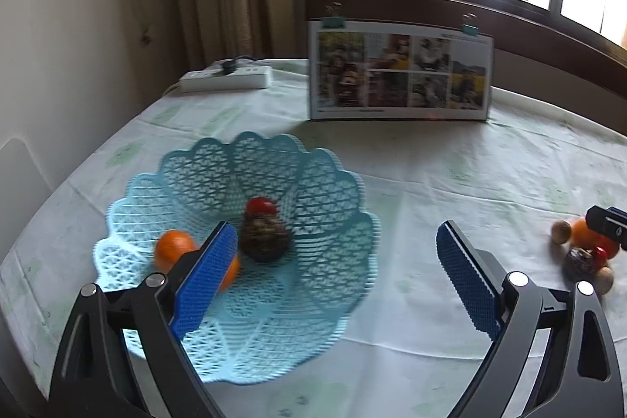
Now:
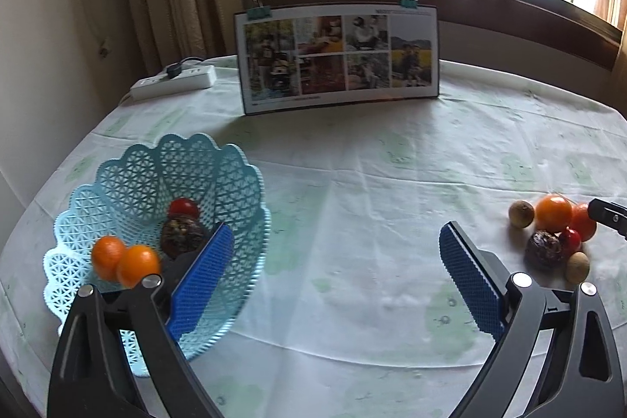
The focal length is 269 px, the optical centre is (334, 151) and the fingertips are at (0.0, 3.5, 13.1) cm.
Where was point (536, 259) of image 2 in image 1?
[573, 270]
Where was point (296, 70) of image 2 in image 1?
[364, 82]
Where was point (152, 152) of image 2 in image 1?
[226, 147]
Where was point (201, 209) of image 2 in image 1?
[277, 210]
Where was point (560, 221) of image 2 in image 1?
[592, 240]
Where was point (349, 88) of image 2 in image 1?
[411, 105]
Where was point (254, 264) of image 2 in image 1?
[358, 265]
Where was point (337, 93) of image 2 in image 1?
[399, 109]
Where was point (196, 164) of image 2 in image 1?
[276, 164]
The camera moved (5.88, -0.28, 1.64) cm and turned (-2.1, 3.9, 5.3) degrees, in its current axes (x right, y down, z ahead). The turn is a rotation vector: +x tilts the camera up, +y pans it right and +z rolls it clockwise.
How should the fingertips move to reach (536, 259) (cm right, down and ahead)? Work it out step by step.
Match in image 1: (573, 270)
Lens distortion: too large to triangulate
Estimated depth ≈ 16.3 cm
Right of the camera ≈ 16.8 cm
Down from the camera ≈ 8.9 cm
Offset = (right, down, depth) - fingertips = (16.8, 8.9, 16.3) - (0.0, 3.5, 13.1) = (16.8, 5.4, 3.2) cm
If I closed now, would that point be between the fingertips? no
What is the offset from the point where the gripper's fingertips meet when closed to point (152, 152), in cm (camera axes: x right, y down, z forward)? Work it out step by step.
Match in image 1: (226, 147)
Lens distortion: too large to triangulate
Estimated depth ≈ 22.2 cm
Right of the camera ≈ -18.1 cm
Down from the camera ≈ 0.0 cm
Offset = (right, down, depth) - fingertips = (-18.1, 0.0, 22.2) - (0.0, 3.5, 13.1) = (-18.1, -3.5, 9.1) cm
If I closed now, would that point be between the fingertips? no
